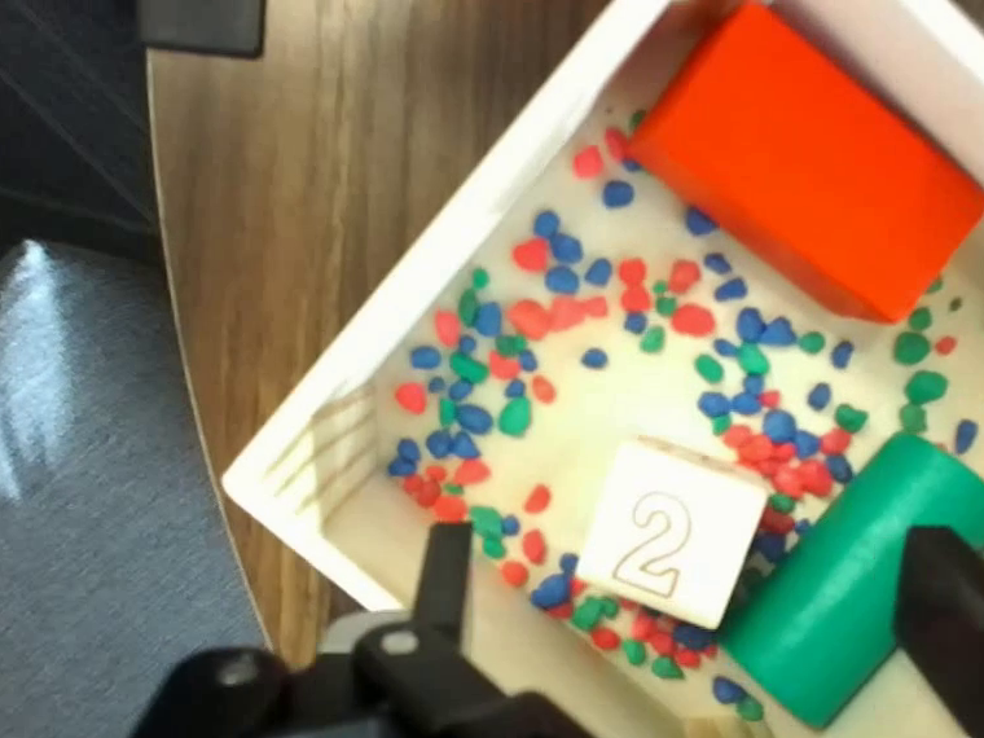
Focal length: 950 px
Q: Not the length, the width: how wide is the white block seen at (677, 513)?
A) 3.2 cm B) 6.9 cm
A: A) 3.2 cm
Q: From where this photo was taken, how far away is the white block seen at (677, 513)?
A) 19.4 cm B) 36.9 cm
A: A) 19.4 cm
